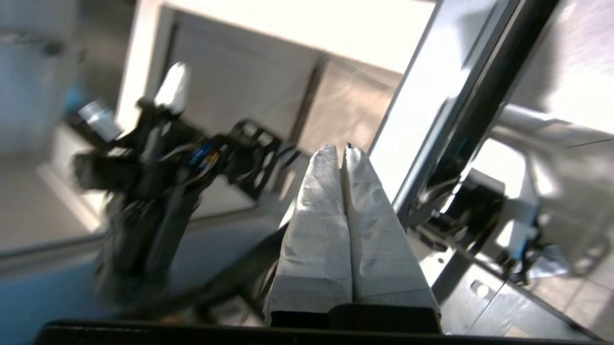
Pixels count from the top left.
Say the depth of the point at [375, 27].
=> approximately 46.8cm
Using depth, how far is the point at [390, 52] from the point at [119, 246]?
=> approximately 59.8cm
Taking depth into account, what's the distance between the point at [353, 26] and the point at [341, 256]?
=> approximately 48.8cm
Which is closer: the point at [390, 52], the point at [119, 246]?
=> the point at [390, 52]
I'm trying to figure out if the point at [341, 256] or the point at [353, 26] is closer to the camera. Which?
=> the point at [341, 256]
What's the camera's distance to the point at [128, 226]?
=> approximately 57.7cm
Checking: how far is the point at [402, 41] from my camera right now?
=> approximately 44.5cm
